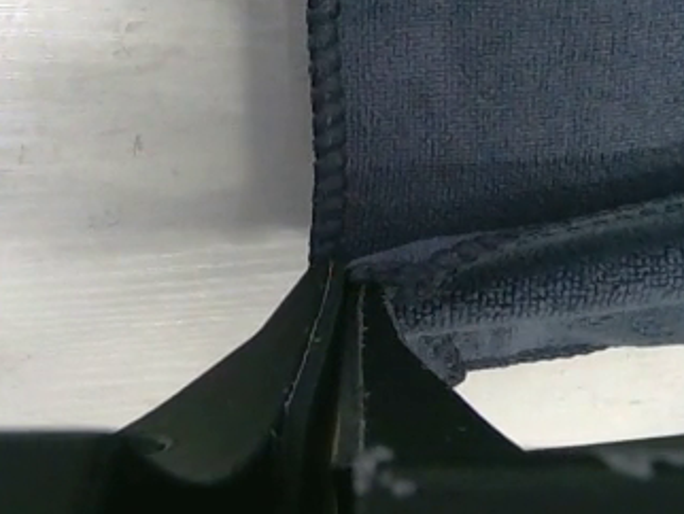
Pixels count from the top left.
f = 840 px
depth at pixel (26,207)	0.16 metres
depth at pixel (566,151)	0.16 metres
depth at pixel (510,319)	0.17 metres
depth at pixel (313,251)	0.16 metres
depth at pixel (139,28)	0.14 metres
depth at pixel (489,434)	0.08 metres
